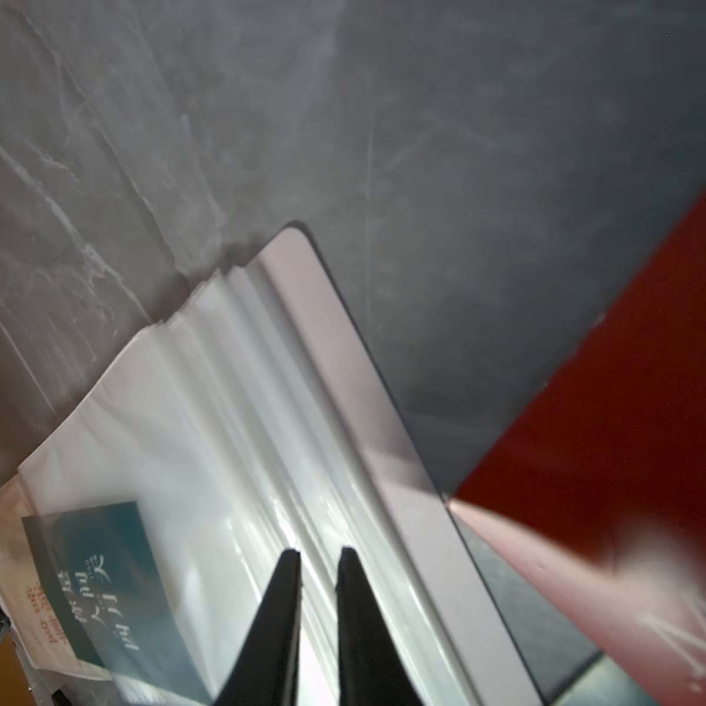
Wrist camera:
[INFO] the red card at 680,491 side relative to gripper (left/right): Right
